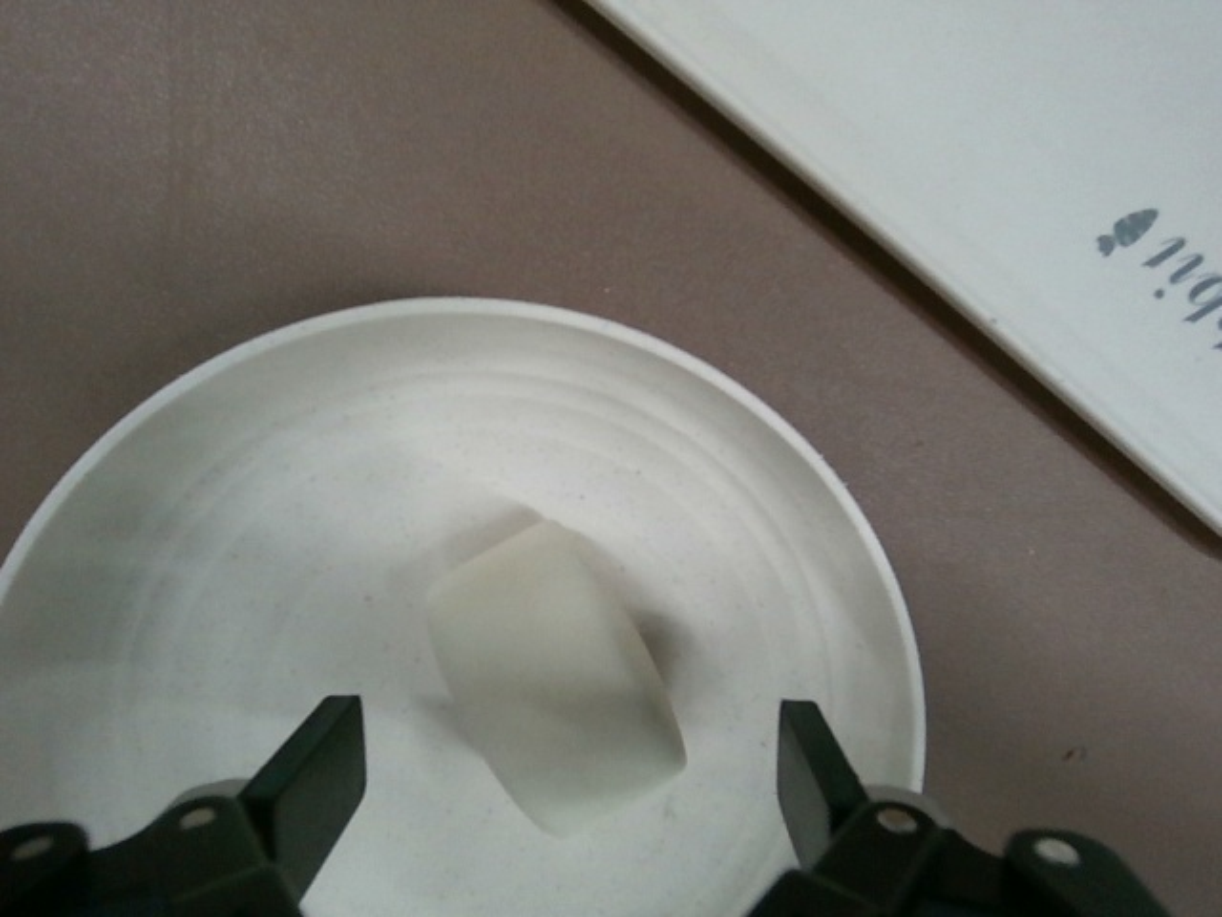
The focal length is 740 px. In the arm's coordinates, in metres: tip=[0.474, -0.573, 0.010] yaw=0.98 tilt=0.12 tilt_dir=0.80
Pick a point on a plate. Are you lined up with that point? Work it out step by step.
Plate: pixel (235, 558)
Going straight down, the gripper lands at: (570, 746)
Error right in the image ≈ -0.071 m
Error up in the image ≈ 0.044 m
Image right, in the arm's axes = (cos(yaw), sin(yaw)) = (cos(0.98), sin(0.98)) = (0.557, 0.830)
Image up, in the arm's axes = (-sin(yaw), cos(yaw)) = (-0.830, 0.557)
Move = error right × image right + error up × image up = -0.071 × (0.557, 0.830) + 0.044 × (-0.830, 0.557) = (-0.076, -0.034) m
New position = tip + move = (0.474, -0.573) + (-0.076, -0.034) = (0.398, -0.607) m
Length of the move = √((-0.076)² + (-0.034)²) = 0.083 m
Lined up (within 0.02 m)? 0.083 ≥ 0.02, so no
